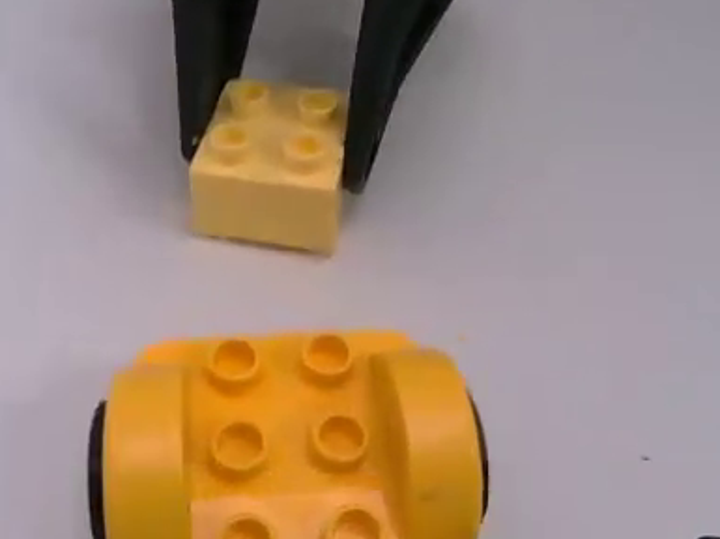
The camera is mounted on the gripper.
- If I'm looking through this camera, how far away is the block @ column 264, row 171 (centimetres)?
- 15.8 cm
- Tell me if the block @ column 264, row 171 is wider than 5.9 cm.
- no
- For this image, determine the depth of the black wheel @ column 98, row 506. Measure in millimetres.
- 112 mm
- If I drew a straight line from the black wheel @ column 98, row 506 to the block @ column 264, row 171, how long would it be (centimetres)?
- 7.9 cm
